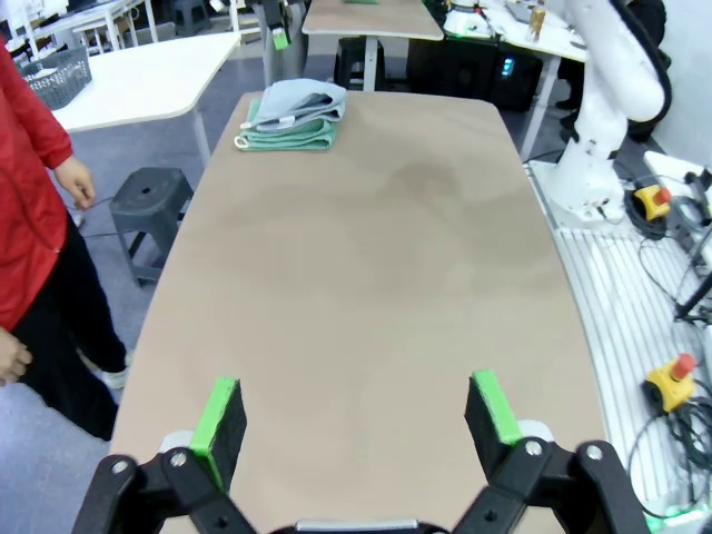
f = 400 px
pixel (90,110) camera range ... 0.892 m.
pixel (426,302) camera range ... 0.524 m.
pixel (268,215) camera range ... 0.619 m.
pixel (496,28) camera range ... 1.600 m.
